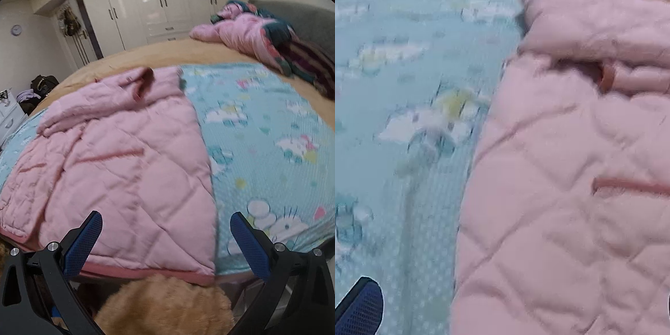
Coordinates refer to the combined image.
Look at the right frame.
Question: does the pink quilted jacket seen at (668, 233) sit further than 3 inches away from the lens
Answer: yes

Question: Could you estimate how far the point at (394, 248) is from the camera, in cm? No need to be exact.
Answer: 23 centimetres

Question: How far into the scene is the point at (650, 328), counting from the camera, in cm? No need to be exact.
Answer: 17 centimetres

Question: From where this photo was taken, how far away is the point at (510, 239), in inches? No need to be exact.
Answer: 8 inches

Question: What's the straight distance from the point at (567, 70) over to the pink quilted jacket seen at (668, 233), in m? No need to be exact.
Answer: 0.21 metres

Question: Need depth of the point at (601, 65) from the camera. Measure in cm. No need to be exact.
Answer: 36 centimetres

